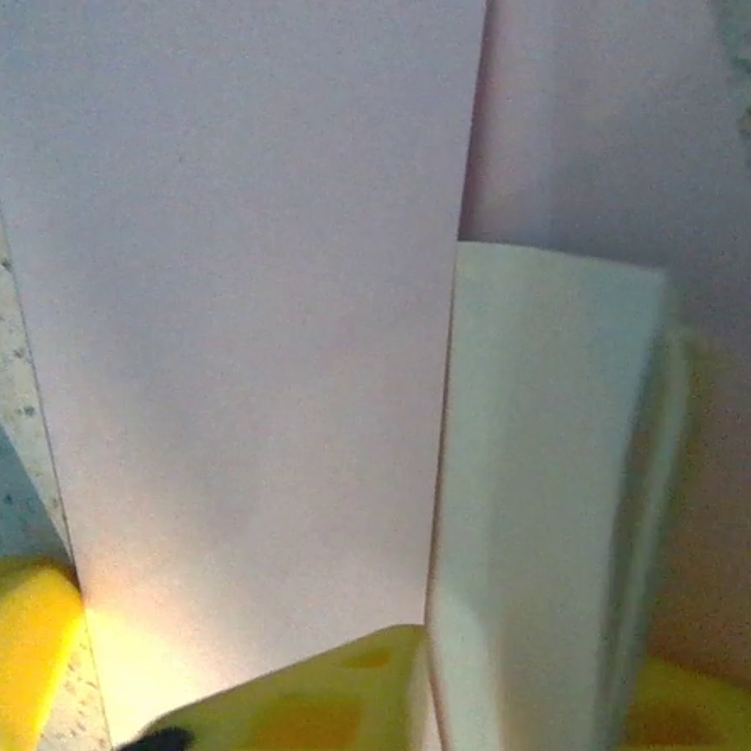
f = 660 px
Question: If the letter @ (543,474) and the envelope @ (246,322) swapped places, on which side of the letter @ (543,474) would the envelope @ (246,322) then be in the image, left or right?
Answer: right

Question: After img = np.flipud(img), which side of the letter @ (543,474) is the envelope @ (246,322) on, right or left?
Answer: left

